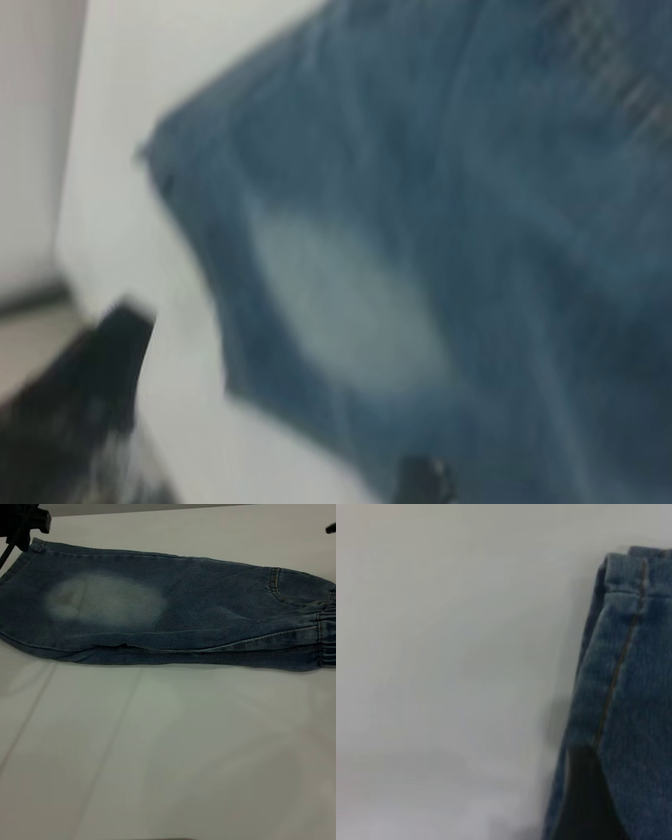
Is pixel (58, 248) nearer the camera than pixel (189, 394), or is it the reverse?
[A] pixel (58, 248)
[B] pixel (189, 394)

B

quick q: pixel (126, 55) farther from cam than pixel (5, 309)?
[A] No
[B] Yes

A

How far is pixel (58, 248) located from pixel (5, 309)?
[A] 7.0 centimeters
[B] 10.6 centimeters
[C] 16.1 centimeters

C

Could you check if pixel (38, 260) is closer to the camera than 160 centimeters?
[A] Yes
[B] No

A

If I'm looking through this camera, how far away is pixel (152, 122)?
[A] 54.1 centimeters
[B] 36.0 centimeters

A

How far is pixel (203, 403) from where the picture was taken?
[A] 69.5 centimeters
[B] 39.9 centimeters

A

